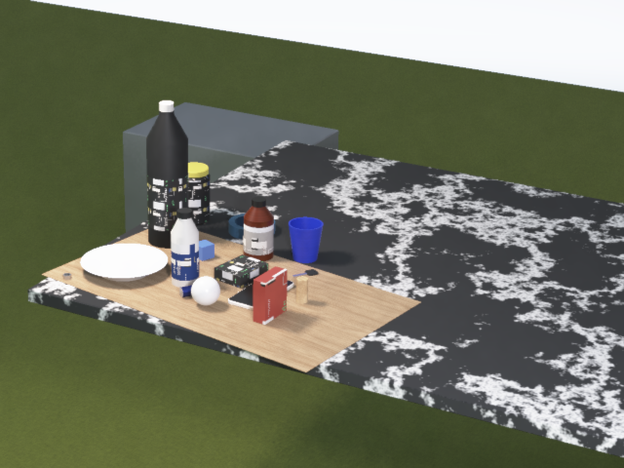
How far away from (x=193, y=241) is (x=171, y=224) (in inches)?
8.21

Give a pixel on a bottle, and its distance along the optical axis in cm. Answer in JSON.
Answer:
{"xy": [184, 250], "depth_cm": 285.4}

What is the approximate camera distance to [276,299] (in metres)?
2.75

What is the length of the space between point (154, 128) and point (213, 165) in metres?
1.76

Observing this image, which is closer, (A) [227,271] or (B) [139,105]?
(A) [227,271]

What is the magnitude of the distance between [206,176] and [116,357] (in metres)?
1.33

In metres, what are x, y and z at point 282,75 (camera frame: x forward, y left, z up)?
(7.225, 0.150, 0.797)

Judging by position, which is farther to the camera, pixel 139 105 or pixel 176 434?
pixel 139 105

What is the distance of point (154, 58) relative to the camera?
747.4 cm

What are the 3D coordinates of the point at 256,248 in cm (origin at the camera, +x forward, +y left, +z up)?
(300.3, 11.5, -3.0)

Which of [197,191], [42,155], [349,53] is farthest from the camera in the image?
[349,53]

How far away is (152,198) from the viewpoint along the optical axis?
303.9 cm

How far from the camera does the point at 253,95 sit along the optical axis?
6902 millimetres

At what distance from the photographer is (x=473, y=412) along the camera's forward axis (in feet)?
8.13

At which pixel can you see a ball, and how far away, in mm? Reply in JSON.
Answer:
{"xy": [206, 291], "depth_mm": 2777}

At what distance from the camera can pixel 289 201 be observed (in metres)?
3.35

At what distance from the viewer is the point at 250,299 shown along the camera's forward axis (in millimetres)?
2820

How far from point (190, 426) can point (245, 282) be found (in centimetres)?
118.0

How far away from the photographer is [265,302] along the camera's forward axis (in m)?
2.72
